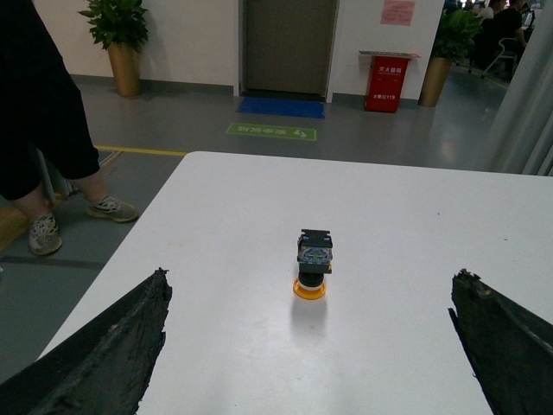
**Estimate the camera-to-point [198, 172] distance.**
Approximately 0.673 meters.

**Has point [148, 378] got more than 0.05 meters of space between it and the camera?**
Yes.

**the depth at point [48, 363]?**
Approximately 0.064 meters.

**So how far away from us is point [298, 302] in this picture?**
Approximately 0.380 meters.

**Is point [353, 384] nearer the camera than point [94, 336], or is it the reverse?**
Point [94, 336].

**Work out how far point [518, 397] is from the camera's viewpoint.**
Approximately 0.076 meters.

